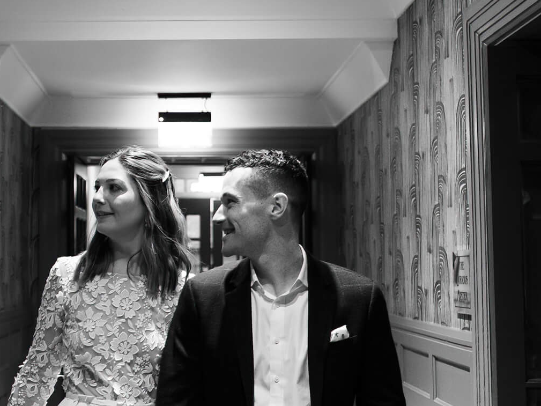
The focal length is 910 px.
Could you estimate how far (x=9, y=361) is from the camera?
180 inches

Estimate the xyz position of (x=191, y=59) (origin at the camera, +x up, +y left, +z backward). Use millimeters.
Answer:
(706, 391, -4451)

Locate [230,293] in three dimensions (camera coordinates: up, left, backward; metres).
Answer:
(-0.21, 0.10, -2.12)

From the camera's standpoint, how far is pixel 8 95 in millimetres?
4583

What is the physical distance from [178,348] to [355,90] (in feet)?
9.76

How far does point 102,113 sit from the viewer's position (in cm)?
571

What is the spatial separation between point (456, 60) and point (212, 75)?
6.54 feet

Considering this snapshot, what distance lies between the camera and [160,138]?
541cm

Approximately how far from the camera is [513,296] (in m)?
2.84

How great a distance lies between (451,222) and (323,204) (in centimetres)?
247

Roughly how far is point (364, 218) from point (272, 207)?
2871mm

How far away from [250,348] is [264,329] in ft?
0.24

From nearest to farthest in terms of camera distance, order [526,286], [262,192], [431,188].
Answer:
[262,192], [526,286], [431,188]

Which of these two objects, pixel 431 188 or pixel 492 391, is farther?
pixel 431 188

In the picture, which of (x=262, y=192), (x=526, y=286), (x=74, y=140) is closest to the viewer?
(x=262, y=192)

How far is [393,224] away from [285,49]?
95 centimetres

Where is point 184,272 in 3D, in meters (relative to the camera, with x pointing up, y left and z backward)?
(-0.19, 0.24, -2.50)

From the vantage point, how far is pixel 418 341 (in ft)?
12.5

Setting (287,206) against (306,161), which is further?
(306,161)

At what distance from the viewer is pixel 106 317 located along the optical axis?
236cm

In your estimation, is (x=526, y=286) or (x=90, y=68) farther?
(x=90, y=68)

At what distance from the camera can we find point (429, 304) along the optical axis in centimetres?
365

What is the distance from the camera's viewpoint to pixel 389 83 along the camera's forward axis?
4283 millimetres
